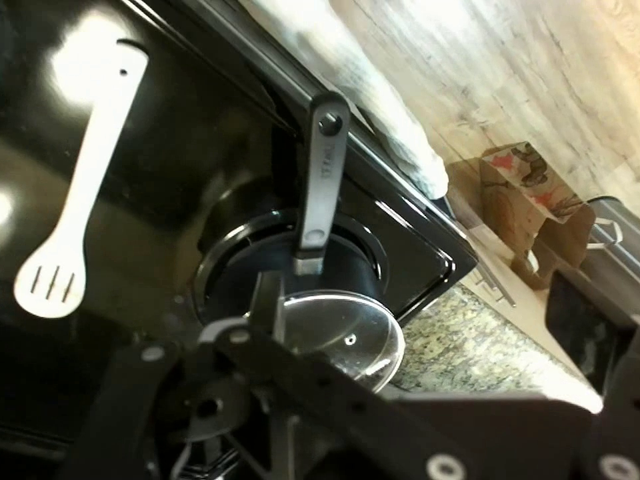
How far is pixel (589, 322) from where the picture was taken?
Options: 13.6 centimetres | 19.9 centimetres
13.6 centimetres
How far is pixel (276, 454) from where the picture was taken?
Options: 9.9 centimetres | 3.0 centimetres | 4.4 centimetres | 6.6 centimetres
9.9 centimetres
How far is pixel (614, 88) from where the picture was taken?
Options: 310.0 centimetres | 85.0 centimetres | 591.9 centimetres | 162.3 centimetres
162.3 centimetres
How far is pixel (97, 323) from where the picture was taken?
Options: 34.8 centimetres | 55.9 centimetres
55.9 centimetres
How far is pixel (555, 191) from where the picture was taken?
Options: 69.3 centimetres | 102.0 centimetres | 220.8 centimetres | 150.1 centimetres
150.1 centimetres
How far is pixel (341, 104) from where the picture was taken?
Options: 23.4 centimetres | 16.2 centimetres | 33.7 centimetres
33.7 centimetres
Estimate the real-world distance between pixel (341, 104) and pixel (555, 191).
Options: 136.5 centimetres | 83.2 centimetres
136.5 centimetres
